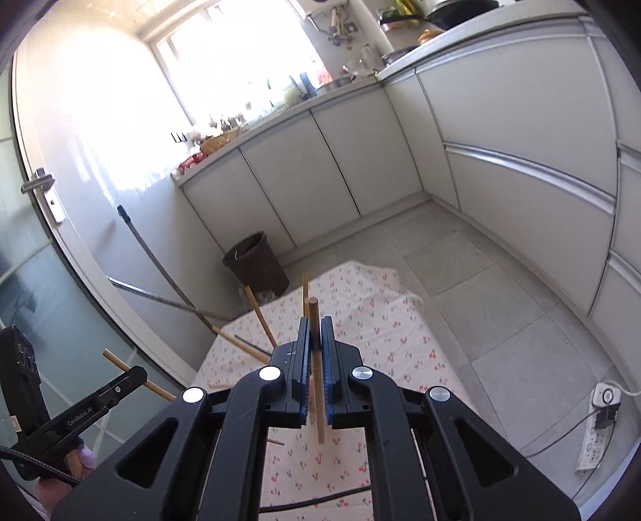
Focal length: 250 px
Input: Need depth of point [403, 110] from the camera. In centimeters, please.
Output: 94.8 cm.
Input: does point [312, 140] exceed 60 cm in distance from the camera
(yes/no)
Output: Yes.
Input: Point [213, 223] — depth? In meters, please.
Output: 1.307 m.
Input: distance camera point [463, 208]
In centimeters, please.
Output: 90.4 cm.
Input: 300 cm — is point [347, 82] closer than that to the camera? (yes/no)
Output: Yes.
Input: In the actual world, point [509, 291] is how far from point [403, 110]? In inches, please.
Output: 35.7 in.
